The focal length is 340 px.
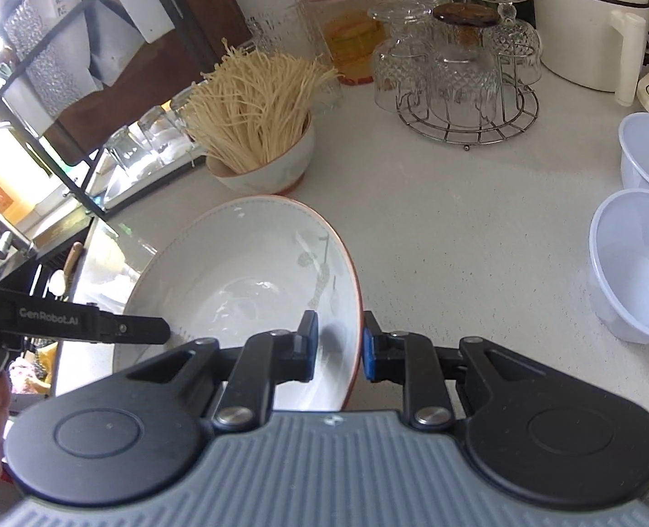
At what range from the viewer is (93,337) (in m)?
0.149

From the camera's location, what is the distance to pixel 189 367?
2.95 inches

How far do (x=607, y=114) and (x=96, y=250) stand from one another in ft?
2.415

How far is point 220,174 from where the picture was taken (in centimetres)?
31.7

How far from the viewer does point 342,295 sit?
14.7 cm

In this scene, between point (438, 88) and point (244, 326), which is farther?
point (438, 88)

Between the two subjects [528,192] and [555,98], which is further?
[555,98]

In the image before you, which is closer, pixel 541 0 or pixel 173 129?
pixel 541 0

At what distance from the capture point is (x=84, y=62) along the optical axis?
0.943 feet

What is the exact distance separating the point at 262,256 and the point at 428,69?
0.744ft

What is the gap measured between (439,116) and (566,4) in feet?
0.734

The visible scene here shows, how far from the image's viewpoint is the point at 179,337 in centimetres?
20.0

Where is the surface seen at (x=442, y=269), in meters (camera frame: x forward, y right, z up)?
(0.250, 0.091, -0.006)

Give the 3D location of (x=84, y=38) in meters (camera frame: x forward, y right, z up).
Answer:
(0.261, -0.298, 0.263)

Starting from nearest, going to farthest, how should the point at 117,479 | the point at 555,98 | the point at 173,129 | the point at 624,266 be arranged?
the point at 117,479 → the point at 624,266 → the point at 555,98 → the point at 173,129

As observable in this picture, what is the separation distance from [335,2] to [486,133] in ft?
0.835

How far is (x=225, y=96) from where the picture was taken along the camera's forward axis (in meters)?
0.305

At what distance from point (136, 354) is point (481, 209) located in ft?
0.936

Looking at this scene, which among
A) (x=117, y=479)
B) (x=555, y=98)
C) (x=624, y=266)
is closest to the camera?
(x=117, y=479)

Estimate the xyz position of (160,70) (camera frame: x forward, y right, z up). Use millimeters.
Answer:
(391, -243, 275)

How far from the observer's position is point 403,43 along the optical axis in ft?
0.866

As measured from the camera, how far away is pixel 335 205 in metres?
0.322

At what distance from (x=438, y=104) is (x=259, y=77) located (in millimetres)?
189
